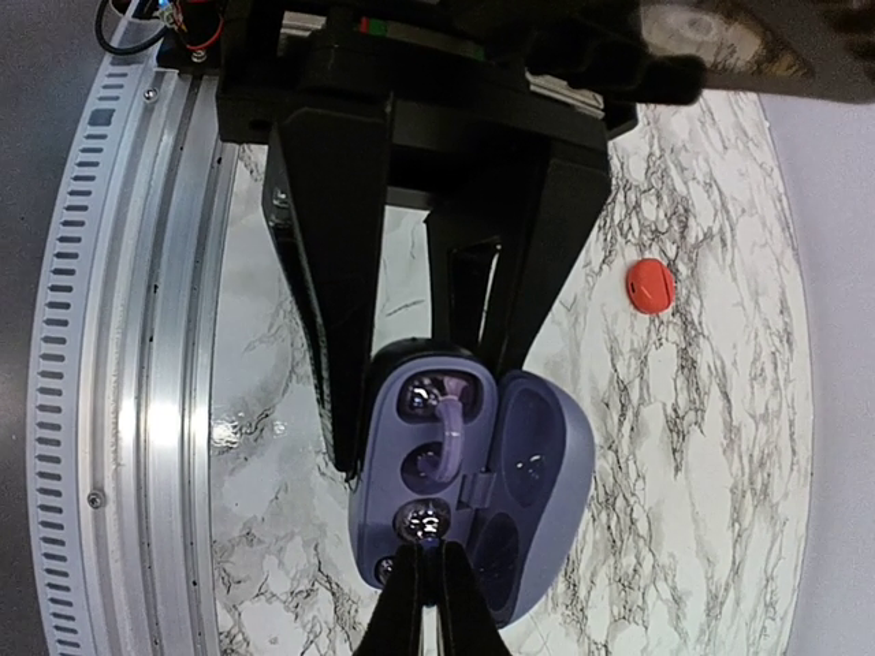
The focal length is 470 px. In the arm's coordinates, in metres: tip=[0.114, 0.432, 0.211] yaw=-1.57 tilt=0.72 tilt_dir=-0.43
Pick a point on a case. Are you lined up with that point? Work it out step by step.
Case: at (546, 465)
Spot straight below the gripper: (317, 465)
Error right in the picture ≈ 0.017 m
Error up in the picture ≈ 0.022 m
Picture right, in the arm's axes = (cos(yaw), sin(yaw)) = (cos(-1.57), sin(-1.57)) = (0.001, -1.000)
Picture up, in the arm's axes = (-sin(yaw), cos(yaw)) = (1.000, 0.001)
Move = error right * picture right + error up * picture up = 0.017 * (0.001, -1.000) + 0.022 * (1.000, 0.001) = (0.022, -0.017) m
Goal = tip + move = (0.114, 0.432) + (0.022, -0.017) = (0.136, 0.415) m
Length of the move = sqrt(0.022^2 + (-0.017)^2) = 0.028 m
Lined up (within 0.02 m)? 0.028 >= 0.02, so no
